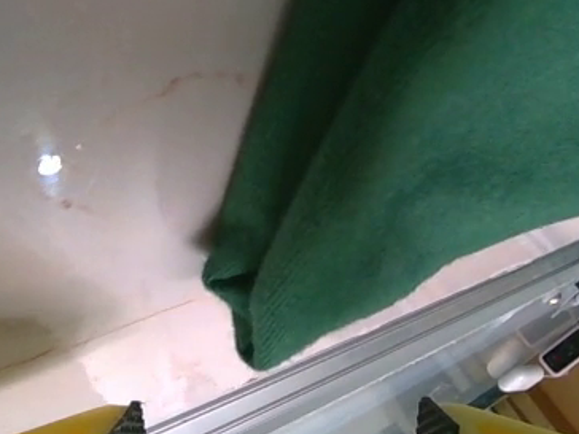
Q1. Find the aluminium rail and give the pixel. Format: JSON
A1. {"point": [395, 355]}

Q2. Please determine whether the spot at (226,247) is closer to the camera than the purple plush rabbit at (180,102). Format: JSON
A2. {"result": null}

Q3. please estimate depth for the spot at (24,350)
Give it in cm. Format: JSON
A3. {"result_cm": 8.2}

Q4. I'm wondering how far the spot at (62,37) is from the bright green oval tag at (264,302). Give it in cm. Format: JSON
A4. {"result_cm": null}

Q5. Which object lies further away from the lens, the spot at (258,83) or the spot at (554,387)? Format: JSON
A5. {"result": "spot at (554,387)"}

